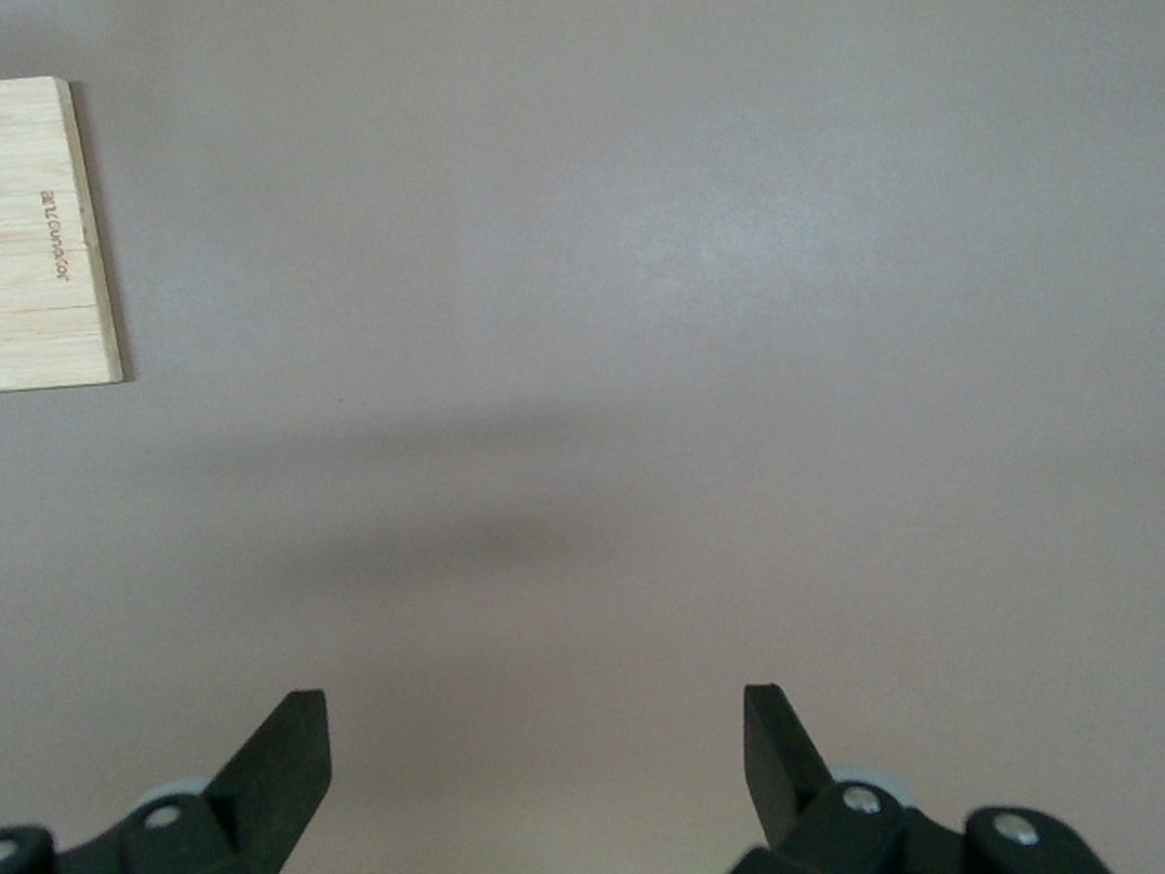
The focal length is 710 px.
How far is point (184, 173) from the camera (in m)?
0.562
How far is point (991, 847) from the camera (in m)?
0.093
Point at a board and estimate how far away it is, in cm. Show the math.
Position in the image: (59, 337)
Edge pixels: (60, 81), (60, 385)
Span in the image = 385 - 81 = 304 px
Physical span ~ 23.8 cm
Depth = focal length * physical span / span in the image = 710 * 23.8 / 304 = 55.6 cm
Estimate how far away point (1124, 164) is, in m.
0.532
